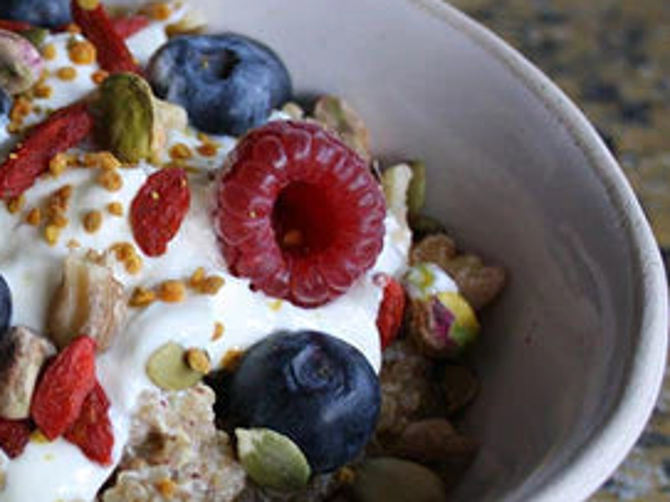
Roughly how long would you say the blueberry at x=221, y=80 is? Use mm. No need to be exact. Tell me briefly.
About 19 mm, I think.

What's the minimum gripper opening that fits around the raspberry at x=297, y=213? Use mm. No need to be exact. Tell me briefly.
Approximately 20 mm.

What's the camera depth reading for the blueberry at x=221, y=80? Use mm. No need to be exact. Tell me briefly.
279 mm or so.

